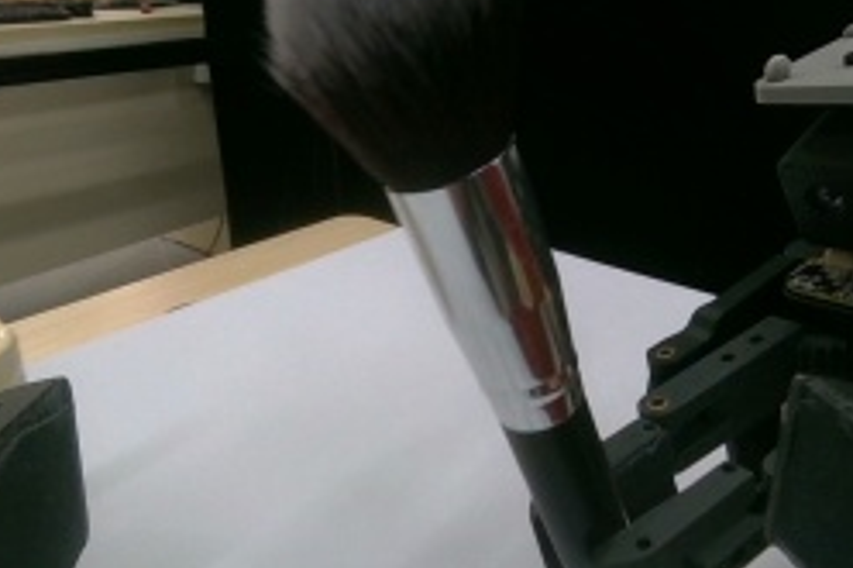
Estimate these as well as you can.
Could you tell me the width of the silver ferrule seen at x=472, y=222 in cm?
=> That'd be about 1.8 centimeters.
What distance separates the silver ferrule seen at x=472, y=222 from the camera in cm?
=> Depth: 11.1 centimeters.
